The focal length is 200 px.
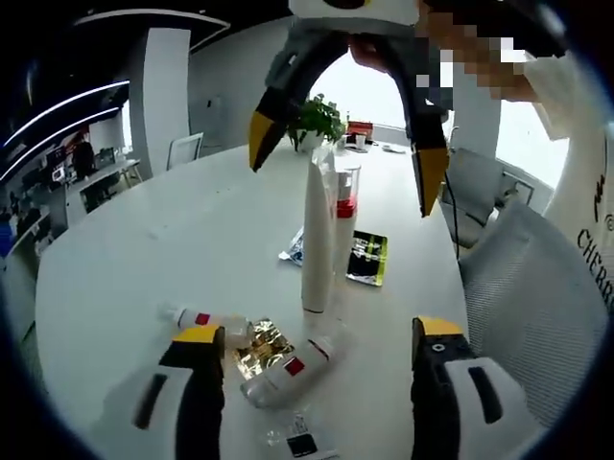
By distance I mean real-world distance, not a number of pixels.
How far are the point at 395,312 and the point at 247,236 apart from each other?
278 mm

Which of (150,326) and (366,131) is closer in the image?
(150,326)

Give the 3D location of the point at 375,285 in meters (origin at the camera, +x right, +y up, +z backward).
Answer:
(0.090, -0.078, -0.263)

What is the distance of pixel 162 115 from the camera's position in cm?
177.2

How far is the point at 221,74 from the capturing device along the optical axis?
221.1 centimetres

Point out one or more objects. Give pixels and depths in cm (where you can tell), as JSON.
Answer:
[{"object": "small tube", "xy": [287, 367], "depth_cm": 14.4}, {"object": "clear bottle", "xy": [346, 191]}, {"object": "tall white tube", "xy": [315, 235], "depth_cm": 13.7}, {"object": "round white table", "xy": [144, 259], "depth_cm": 28.4}]

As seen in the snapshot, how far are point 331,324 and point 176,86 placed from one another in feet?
10.299

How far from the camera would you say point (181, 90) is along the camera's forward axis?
6.098 feet

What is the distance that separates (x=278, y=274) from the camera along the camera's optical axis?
0.922 feet

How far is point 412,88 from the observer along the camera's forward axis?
0.093 m

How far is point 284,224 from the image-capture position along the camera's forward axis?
396 millimetres

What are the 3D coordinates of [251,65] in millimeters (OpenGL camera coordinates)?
(-833, 2305, -2062)

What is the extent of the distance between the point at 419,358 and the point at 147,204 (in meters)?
0.721

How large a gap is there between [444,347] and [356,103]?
2555 millimetres

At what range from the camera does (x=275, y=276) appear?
10.95 inches

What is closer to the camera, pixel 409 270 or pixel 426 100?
pixel 426 100

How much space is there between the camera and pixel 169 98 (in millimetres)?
1738
